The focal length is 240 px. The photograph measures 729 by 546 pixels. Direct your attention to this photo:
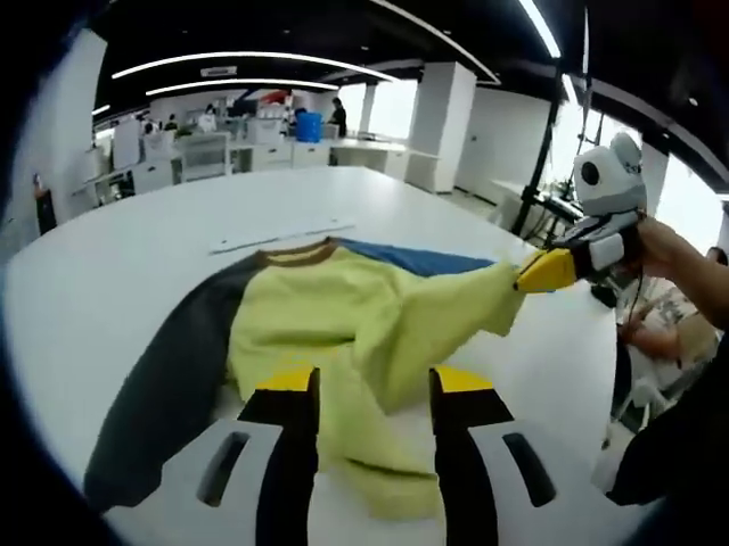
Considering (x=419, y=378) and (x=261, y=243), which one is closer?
(x=419, y=378)

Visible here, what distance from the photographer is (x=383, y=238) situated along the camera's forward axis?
1.528 feet

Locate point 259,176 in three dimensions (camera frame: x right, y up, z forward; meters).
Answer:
(-0.426, 0.338, 0.778)

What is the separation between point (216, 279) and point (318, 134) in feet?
8.060

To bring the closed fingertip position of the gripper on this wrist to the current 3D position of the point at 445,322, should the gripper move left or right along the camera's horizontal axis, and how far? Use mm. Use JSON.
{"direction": "right", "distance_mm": 58}

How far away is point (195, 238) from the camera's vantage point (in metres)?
0.366

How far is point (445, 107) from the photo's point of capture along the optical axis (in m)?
3.195

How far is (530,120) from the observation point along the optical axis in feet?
10.019

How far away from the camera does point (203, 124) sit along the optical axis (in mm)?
3558

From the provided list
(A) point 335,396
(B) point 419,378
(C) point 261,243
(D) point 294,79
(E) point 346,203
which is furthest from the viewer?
(D) point 294,79

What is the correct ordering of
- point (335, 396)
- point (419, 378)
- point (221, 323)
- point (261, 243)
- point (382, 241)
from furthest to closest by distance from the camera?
1. point (382, 241)
2. point (261, 243)
3. point (221, 323)
4. point (419, 378)
5. point (335, 396)

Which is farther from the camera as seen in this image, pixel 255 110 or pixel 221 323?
pixel 255 110

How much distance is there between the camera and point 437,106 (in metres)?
3.288

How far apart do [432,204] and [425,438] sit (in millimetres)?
678

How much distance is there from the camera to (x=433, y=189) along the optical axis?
12.733ft

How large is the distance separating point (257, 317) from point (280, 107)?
5822 mm

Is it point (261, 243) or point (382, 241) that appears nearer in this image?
point (261, 243)

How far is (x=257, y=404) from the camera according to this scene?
7.0 centimetres

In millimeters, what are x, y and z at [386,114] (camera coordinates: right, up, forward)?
(281, 3453, 4637)

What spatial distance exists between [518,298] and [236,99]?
6463 millimetres

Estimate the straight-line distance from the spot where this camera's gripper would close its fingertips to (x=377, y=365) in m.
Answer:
0.075

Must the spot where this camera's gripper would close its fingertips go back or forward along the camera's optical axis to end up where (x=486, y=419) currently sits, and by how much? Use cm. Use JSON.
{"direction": "back", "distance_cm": 5.6}

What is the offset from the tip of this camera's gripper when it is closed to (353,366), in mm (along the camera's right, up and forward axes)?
(-15, -32, 66)

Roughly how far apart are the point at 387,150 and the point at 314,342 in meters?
2.859

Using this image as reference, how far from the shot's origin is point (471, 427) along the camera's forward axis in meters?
0.066

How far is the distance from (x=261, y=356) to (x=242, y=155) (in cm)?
236.2

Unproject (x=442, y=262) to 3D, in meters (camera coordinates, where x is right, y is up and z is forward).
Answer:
(0.119, 0.010, 0.410)
